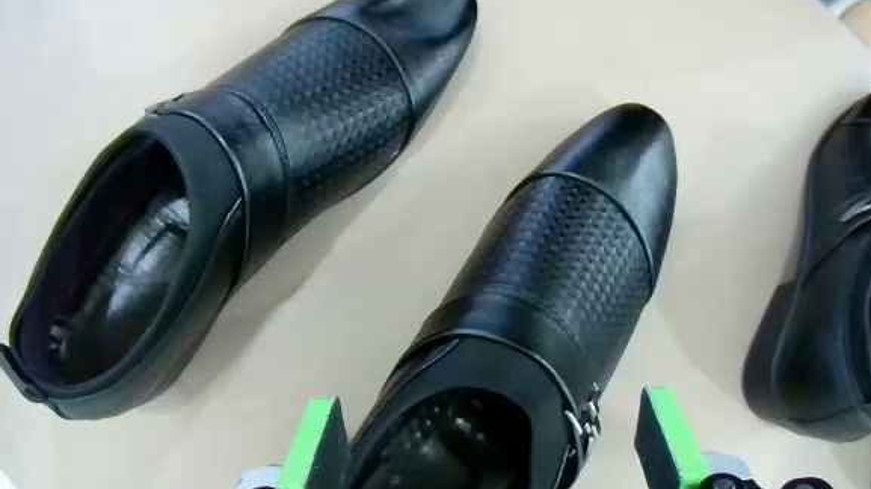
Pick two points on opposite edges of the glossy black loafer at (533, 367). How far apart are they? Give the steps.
True size ≈ 6.9 cm
Edges: (436, 311), (597, 405)
Apparent size = √((597 - 436)² + (405 - 311)²) = 186 px
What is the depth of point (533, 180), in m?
0.244
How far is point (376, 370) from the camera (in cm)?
25.2
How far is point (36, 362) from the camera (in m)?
0.149
